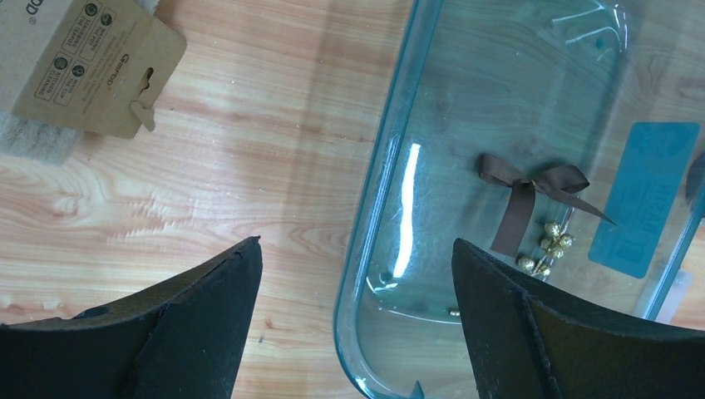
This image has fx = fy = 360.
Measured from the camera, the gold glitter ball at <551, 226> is 32.1 centimeters away.
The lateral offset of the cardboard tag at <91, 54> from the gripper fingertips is 13.3 centimeters to the left.
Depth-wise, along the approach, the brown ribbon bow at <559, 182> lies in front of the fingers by 12.6 centimeters.
